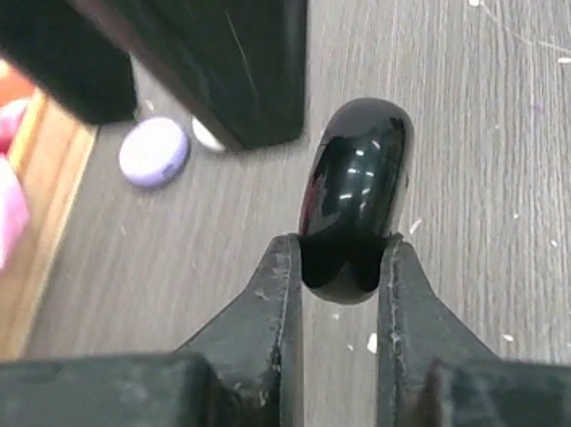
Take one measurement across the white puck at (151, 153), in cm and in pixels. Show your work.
Actual size ≈ 4.7 cm
Endpoints: (128, 177), (179, 126)
Size in pixels = √((179 − 128)² + (177 − 126)²) = 72 px
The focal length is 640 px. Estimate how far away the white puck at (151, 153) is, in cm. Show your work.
Depth = focal length × actual size / size in pixels = 640 × 4.7 / 72 = 41.8 cm
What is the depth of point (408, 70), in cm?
38.9
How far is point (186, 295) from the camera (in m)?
0.365
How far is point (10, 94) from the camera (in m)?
0.499
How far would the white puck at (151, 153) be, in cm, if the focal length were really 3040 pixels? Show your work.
Depth = focal length × actual size / size in pixels = 3040 × 4.7 / 72 = 198.4 cm
